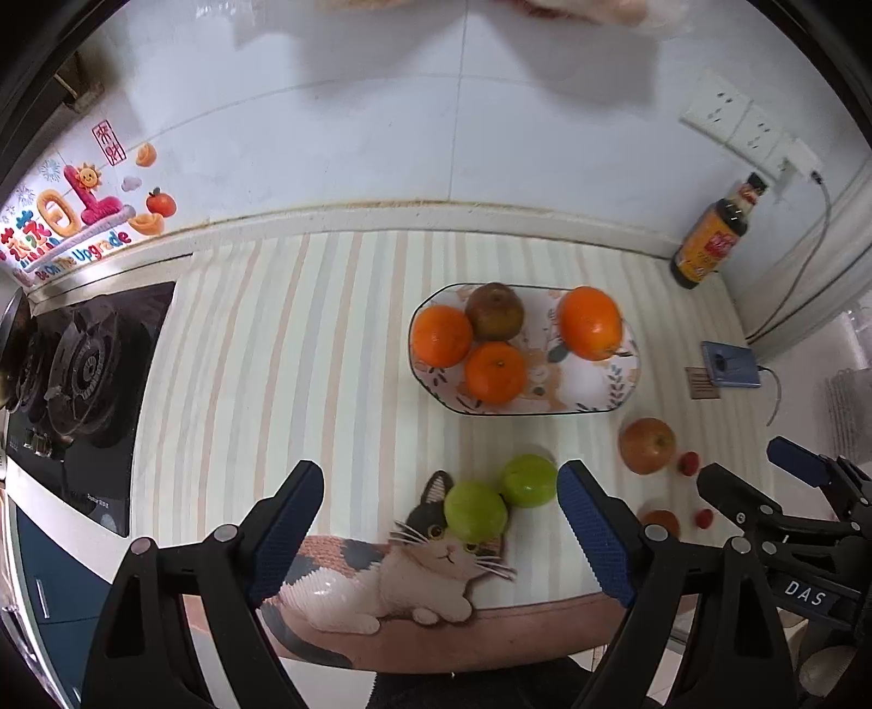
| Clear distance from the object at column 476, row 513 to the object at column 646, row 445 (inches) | 6.0 |
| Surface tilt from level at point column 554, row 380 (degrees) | 3 |
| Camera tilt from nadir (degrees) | 24 |
